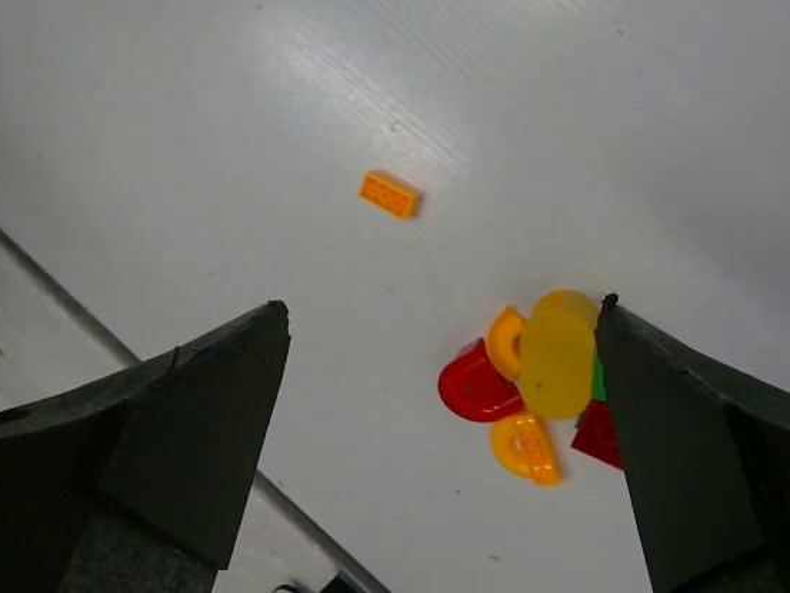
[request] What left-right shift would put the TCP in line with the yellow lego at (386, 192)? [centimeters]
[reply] left: 3.8
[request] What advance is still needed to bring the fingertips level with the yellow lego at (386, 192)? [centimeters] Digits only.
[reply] 14.8
